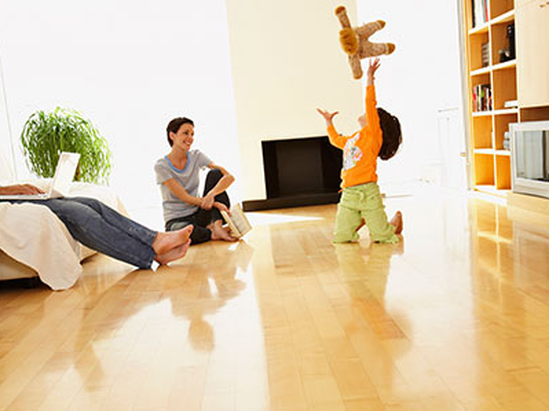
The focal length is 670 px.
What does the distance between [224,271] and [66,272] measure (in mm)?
753

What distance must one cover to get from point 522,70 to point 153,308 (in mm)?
3357

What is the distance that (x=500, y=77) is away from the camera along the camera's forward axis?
538 cm

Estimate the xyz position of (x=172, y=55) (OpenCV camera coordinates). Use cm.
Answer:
(-99, -146, 653)

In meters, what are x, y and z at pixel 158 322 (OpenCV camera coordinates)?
(-0.42, 0.42, 2.43)

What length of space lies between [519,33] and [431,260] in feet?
7.82

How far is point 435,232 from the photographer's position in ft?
12.7

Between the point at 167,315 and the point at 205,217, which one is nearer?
the point at 167,315

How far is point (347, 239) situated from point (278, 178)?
7.52ft

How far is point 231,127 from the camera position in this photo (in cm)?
661

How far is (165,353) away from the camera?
2.05 m

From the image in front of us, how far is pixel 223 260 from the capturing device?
3587 millimetres

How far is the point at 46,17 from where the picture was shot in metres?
6.43

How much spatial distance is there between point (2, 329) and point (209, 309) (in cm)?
78

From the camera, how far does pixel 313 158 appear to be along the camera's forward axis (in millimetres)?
6017

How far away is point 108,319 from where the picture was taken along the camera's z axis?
253 cm

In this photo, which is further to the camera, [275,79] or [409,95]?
[409,95]

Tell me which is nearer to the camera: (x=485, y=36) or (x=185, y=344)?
(x=185, y=344)

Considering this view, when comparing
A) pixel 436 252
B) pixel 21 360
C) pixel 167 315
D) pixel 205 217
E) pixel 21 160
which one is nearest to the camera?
pixel 21 360

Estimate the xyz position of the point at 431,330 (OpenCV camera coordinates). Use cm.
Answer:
(48, 38, 206)

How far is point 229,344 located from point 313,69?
4109mm

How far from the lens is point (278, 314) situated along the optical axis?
2.40 m

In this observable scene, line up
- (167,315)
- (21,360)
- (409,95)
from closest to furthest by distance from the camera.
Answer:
(21,360) → (167,315) → (409,95)
